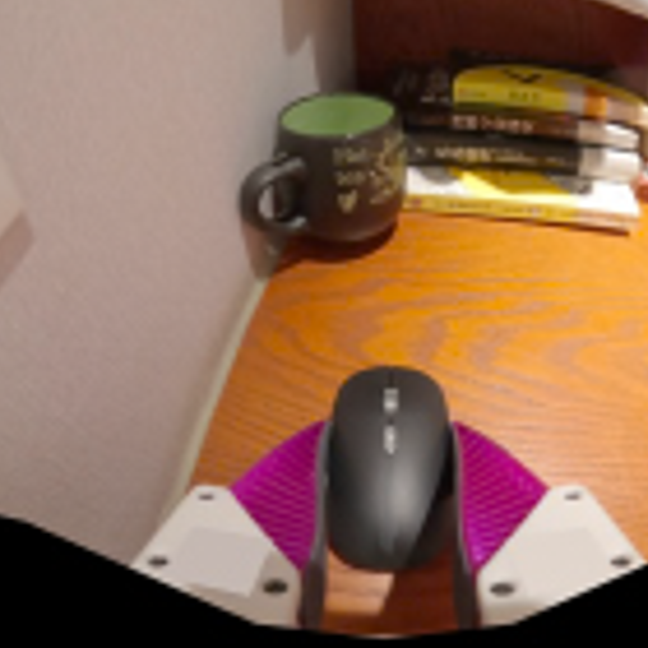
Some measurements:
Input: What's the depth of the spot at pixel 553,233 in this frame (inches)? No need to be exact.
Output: 11 inches
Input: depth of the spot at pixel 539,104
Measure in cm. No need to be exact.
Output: 28 centimetres
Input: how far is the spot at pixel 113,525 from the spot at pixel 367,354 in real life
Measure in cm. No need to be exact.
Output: 18 centimetres
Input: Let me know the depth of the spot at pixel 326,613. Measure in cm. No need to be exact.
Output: 15 centimetres
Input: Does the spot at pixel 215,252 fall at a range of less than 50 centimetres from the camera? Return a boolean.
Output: true
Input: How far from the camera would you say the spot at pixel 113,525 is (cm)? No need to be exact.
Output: 15 centimetres
